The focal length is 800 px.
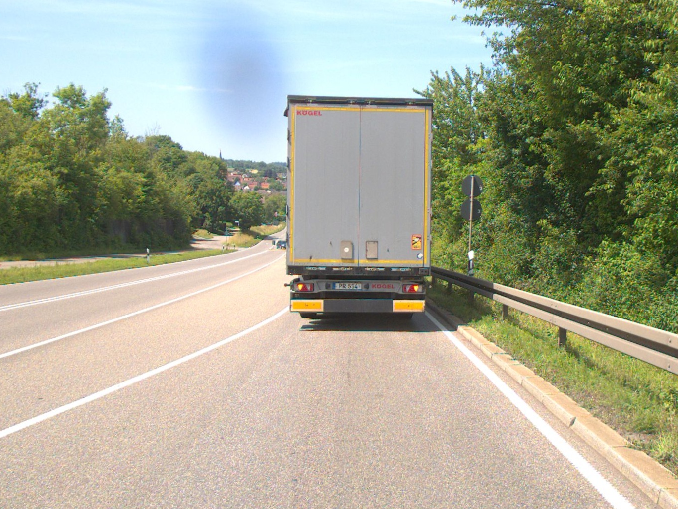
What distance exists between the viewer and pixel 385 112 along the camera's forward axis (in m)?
14.0

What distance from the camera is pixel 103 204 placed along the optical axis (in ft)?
232

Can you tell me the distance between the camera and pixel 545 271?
21.1 meters

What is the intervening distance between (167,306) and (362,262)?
23.2ft

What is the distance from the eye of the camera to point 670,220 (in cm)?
1242

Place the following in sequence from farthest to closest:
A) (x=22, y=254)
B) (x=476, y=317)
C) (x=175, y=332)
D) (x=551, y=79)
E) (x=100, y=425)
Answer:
(x=22, y=254)
(x=551, y=79)
(x=476, y=317)
(x=175, y=332)
(x=100, y=425)

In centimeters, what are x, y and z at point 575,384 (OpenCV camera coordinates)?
(239, 126, 799)

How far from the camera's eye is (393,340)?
522 inches

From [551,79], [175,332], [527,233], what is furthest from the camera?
[527,233]

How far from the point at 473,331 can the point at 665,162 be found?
406 cm

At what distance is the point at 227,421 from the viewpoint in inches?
280

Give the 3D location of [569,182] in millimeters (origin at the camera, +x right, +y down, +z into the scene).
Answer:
(6083, -1798, 20741)

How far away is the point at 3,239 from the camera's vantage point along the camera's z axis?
5017 centimetres

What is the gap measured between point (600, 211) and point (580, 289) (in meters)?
1.75

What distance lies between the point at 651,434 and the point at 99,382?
227 inches

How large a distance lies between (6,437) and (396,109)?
914cm

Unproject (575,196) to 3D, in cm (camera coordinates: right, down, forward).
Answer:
(611, -143, 2033)

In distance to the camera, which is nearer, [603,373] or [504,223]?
[603,373]

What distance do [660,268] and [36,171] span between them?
178 feet

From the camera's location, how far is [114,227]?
78.1 metres

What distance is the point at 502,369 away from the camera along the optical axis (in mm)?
9680

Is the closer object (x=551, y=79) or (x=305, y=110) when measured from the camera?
(x=305, y=110)

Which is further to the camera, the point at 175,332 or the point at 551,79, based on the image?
the point at 551,79
